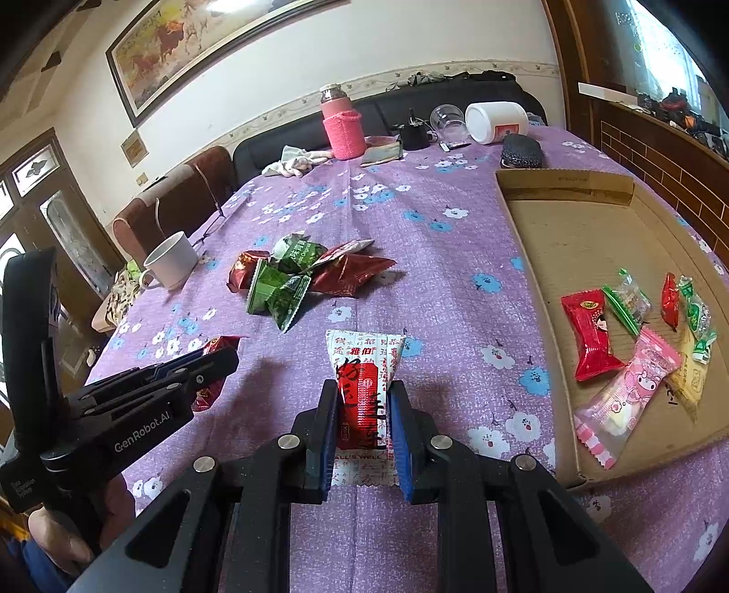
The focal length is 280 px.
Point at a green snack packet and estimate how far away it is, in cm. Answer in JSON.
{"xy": [284, 301], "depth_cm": 23.4}
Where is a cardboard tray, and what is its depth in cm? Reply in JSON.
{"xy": [581, 225], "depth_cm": 21.0}
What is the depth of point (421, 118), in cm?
119.1
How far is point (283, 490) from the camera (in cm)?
6.2
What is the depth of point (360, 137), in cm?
53.6
